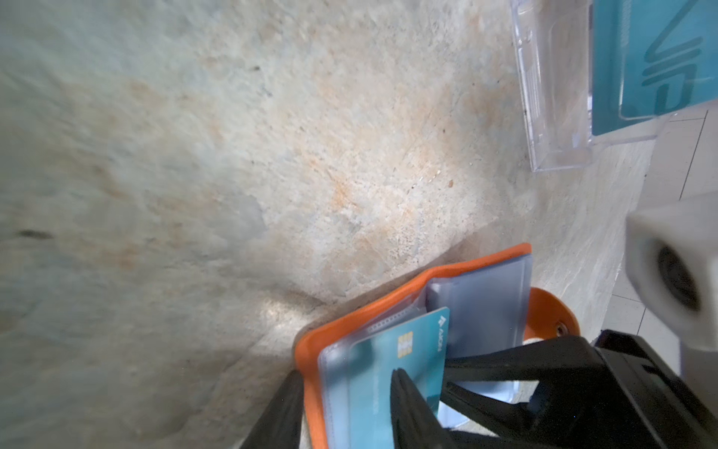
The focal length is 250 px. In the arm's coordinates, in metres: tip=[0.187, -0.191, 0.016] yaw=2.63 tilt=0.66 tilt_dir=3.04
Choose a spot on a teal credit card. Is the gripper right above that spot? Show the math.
Teal credit card: pixel (410, 347)
Going straight down, the gripper lands at: (340, 380)
Offset right in the image ≈ 0.034 m
Offset up in the image ≈ 0.003 m
Image right, in the arm's axes = (cos(yaw), sin(yaw)) = (cos(2.63), sin(2.63)) = (-0.872, 0.490)
Image up, in the arm's axes = (-sin(yaw), cos(yaw)) = (-0.490, -0.872)
Move = offset right × image right + offset up × image up = 0.034 × (-0.872, 0.490) + 0.003 × (-0.490, -0.872) = (-0.031, 0.014) m
Goal = tip + move = (0.187, -0.191) + (-0.031, 0.014) = (0.156, -0.177) m
Length of the move = √((-0.031)² + 0.014²) = 0.034 m
Lined up (within 0.02 m)? 0.034 ≥ 0.02, so no
